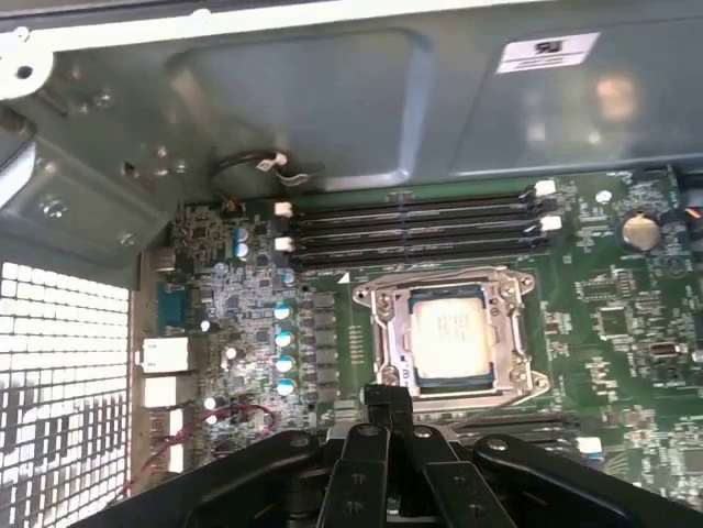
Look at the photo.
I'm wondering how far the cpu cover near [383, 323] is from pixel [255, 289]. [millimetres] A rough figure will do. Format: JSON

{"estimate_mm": 77}

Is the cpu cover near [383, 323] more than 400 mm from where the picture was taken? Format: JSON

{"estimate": false}

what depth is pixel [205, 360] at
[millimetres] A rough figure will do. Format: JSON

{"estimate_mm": 247}

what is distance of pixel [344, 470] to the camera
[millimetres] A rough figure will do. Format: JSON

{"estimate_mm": 93}

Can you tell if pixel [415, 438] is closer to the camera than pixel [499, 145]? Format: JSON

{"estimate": true}

